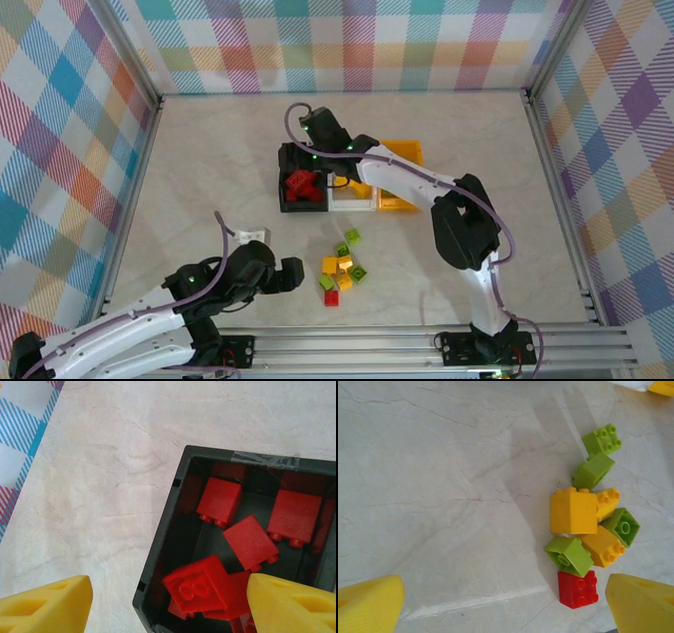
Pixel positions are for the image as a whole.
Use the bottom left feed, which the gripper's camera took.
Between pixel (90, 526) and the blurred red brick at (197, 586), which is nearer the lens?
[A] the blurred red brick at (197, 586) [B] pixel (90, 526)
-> [A]
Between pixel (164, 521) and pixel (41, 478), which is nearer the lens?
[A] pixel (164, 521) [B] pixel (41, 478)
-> [A]
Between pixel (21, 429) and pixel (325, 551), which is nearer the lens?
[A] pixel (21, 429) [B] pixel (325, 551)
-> [B]
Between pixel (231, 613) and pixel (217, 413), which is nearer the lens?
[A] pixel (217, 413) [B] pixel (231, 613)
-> [B]
